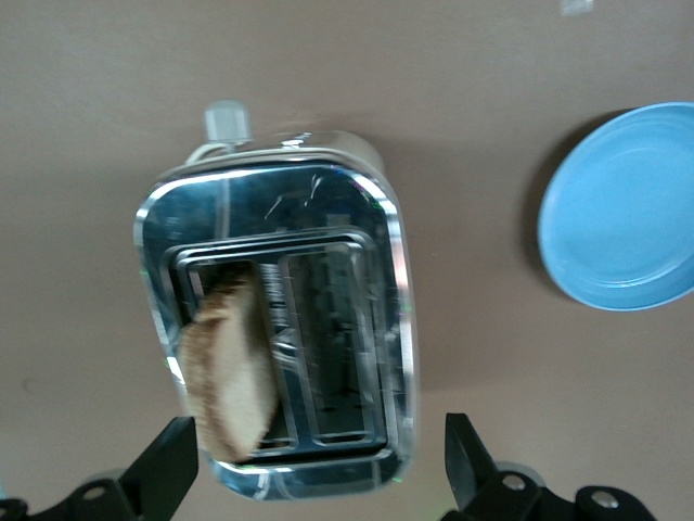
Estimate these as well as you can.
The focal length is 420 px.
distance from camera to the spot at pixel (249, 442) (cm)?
About 25.6 cm from the camera.

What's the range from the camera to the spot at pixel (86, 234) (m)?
Approximately 0.420 m.

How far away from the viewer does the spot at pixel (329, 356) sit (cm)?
About 27.1 cm from the camera.

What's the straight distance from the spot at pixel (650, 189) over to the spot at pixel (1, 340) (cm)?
Approximately 69.4 cm.

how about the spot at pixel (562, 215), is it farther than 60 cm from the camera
No

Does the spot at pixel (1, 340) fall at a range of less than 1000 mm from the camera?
Yes

